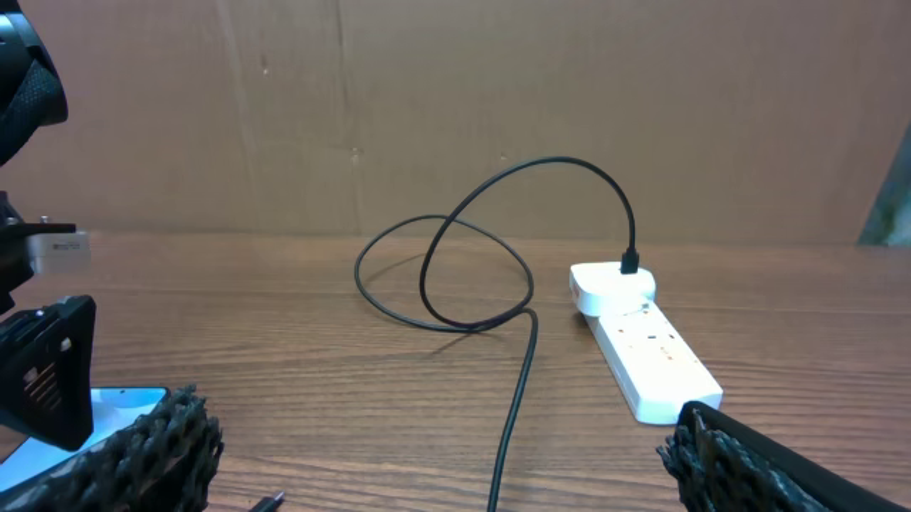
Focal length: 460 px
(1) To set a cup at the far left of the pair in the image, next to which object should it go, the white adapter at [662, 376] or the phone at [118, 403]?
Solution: The phone.
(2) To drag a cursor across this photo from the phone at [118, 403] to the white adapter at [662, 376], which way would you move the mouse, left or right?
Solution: Right.
